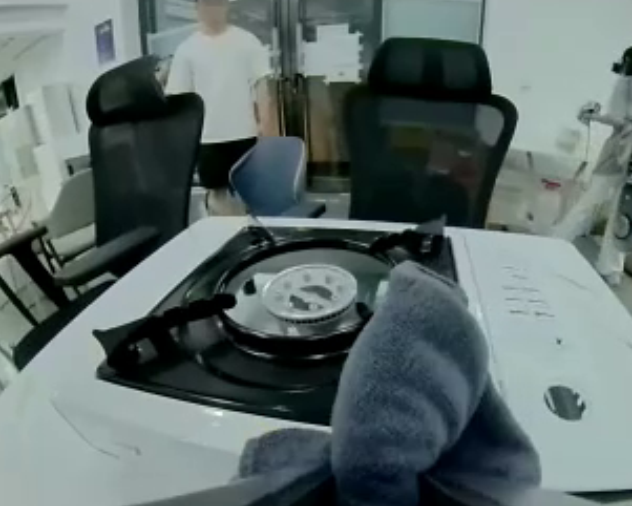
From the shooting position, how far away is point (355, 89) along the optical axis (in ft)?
3.12

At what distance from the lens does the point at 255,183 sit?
1446mm

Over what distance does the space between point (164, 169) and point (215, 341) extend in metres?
0.85

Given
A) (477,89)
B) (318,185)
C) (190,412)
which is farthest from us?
(318,185)

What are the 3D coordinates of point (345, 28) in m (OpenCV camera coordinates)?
(0.196, -2.130, 2.783)

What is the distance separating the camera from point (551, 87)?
7.095 ft

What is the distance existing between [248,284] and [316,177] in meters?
3.39

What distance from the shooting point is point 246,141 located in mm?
2007

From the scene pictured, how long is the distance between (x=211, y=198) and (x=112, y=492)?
2.11 meters

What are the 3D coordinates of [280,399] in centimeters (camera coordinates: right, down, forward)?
(-1.9, 7.0, 14.5)

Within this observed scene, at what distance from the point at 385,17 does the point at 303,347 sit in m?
3.40

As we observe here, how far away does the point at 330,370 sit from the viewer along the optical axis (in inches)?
6.29

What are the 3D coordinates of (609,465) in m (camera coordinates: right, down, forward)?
(0.124, 0.088, 0.079)

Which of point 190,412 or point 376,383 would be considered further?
point 190,412

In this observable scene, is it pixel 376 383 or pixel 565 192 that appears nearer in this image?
pixel 376 383

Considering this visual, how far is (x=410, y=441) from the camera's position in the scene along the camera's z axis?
0.247 feet

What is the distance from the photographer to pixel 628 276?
184.8 cm

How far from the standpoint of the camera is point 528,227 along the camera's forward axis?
2247mm

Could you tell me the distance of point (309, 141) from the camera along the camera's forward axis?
335.9 cm

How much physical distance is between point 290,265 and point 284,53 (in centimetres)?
337.7

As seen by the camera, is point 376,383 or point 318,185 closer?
point 376,383

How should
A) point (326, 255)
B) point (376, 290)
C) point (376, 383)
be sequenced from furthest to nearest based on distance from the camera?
1. point (326, 255)
2. point (376, 290)
3. point (376, 383)

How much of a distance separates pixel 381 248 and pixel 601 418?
193 millimetres
